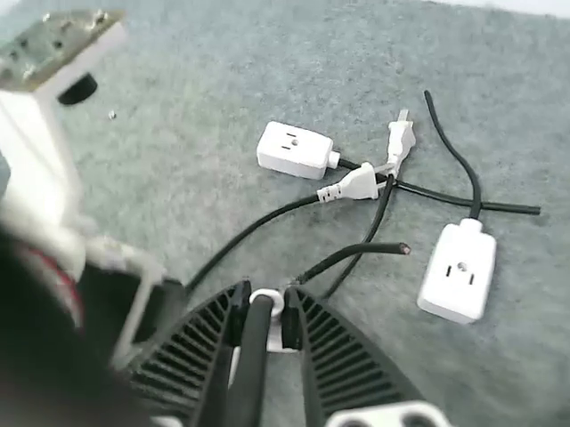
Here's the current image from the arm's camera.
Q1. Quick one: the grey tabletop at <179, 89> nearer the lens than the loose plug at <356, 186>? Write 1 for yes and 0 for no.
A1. 0

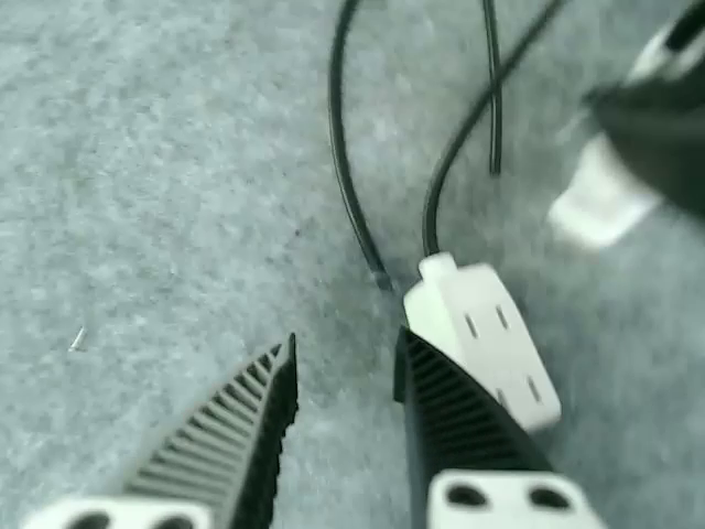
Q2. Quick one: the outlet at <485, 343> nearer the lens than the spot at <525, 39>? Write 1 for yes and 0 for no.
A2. 1

